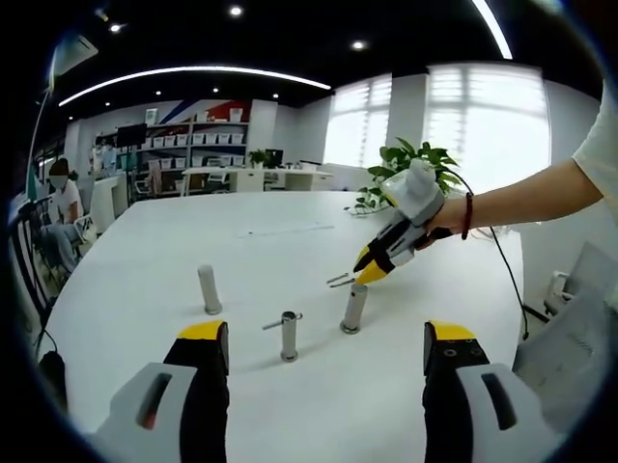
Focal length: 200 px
For this image, determine the depth of the spot at (404,240). Roughly is fine. -> about 0.3m
how much deeper in the frame is the spot at (325,123) than the spot at (387,73)
Roughly is fine. -> about 1.6m
Of the two, the spot at (333,188) and the spot at (313,147), which is closest to the camera? -> the spot at (333,188)
Compute the depth of the spot at (176,234) in camera coordinates. Roughly is fine. -> about 0.4m
